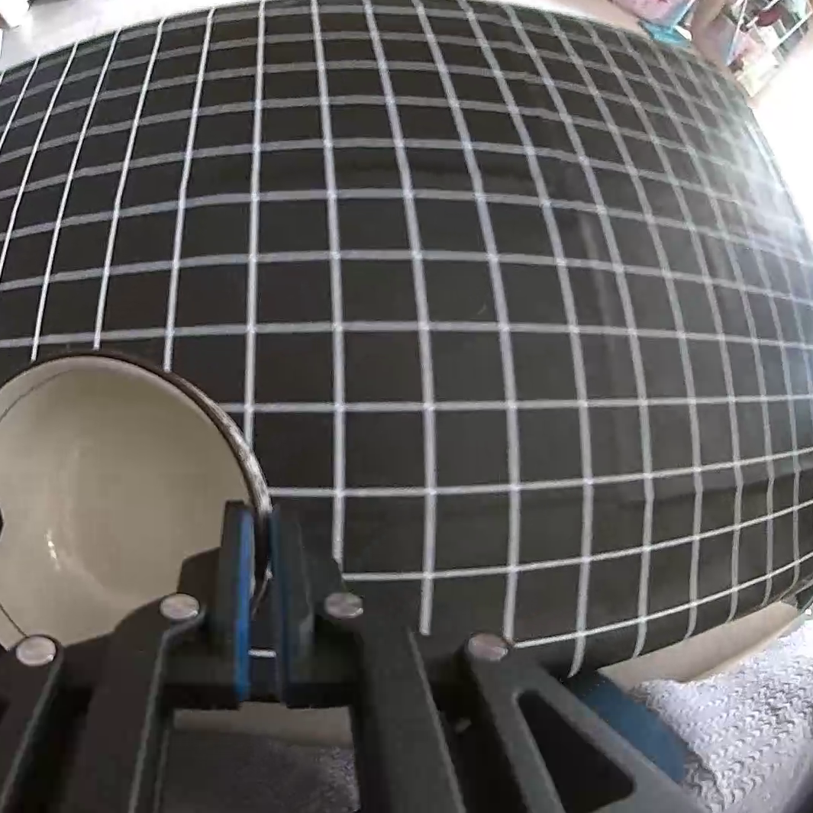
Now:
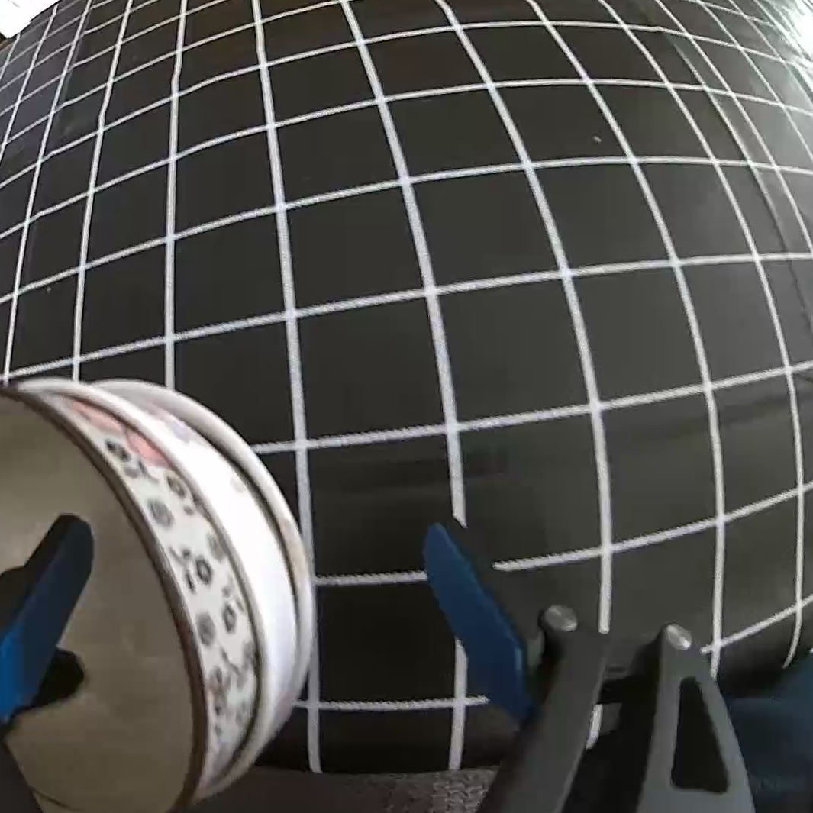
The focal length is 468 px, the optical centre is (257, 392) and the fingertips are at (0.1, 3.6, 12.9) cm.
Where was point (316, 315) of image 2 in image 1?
[264, 412]
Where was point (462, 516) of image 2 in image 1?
[336, 547]
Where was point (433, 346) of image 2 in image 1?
[333, 442]
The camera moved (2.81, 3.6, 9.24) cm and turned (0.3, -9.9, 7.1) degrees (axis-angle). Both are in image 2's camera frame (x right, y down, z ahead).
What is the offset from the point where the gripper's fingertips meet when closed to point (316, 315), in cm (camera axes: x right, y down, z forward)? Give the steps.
Match in image 1: (264, 412)
Lens distortion: small
With the camera's turn undone = (264, 412) rotated by (-0.3, 9.9, -7.1) degrees = (348, 409)
Shift in y = 409 − 315 = 94 px
Pixels from centre = 409 − 392 = 17 px
Depth = (focal length × move down − pixels from centre × move ahead) ÷ shift = (468 × 3.6 − 17 × 9.24) ÷ 94 = (1684.8 − 157.08) ÷ 94 = 1527.72 ÷ 94 = 16.3 cm
Right of the camera = (x − centre x) × depth ÷ focal length = (316 − 257) × 16.3 ÷ 468 = 2.1 cm
Down from the camera = (y − centre y) × depth ÷ focal length = (315 − 392) × 16.3 ÷ 468 = -2.7 cm
From the fingertips = (right, down, depth) − fingertips = (2.1, -2.7, 16.3) − (0.1, 3.6, 12.9) = (2.0, -6.3, 3.4) cm
Would closing now pinch that exact spot? no
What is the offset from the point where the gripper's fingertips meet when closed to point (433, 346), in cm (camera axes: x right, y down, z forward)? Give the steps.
Match in image 1: (333, 442)
Lens distortion: small
With the camera's turn undone = (333, 442) rotated by (-0.3, 9.9, -7.1) degrees = (425, 431)
Shift in y = 431 − 346 = 85 px
Pixels from centre = 431 − 392 = 39 px
Depth = (focal length × move down − pixels from centre × move ahead) ÷ shift = (468 × 3.6 − 39 × 9.24) ÷ 85 = (1684.8 − 360.36) ÷ 85 = 1324.44 ÷ 85 = 15.6 cm
Right of the camera ≈ 6.2 cm
Down from the camera ≈ -1.6 cm
From the fingertips = (right, down, depth) − fingertips = (6.2, -1.6, 15.6) − (0.1, 3.6, 12.9) = (6.1, -5.2, 2.7) cm
Would closing now pinch that exact spot? no
